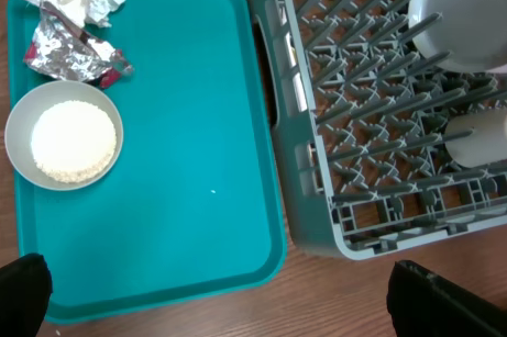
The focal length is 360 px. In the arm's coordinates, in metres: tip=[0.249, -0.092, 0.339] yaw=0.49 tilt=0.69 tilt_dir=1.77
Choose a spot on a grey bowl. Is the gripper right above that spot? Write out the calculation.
Grey bowl: at (58, 91)
Going straight down, the gripper lands at: (152, 230)
Error right in the picture ≈ -0.113 m
Error up in the picture ≈ 0.152 m
Picture right, in the arm's axes = (cos(yaw), sin(yaw)) = (cos(0.49), sin(0.49)) = (0.882, 0.471)
Picture up, in the arm's axes = (-sin(yaw), cos(yaw)) = (-0.471, 0.882)
Move = error right × picture right + error up × picture up = -0.113 × (0.882, 0.471) + 0.152 × (-0.471, 0.882) = (-0.171, 0.081) m
Goal = tip + move = (0.249, -0.092) + (-0.171, 0.081) = (0.078, -0.011) m
Length of the move = √((-0.171)² + 0.081²) = 0.189 m
Lined up (within 0.02 m)? 0.189 ≥ 0.02, so no
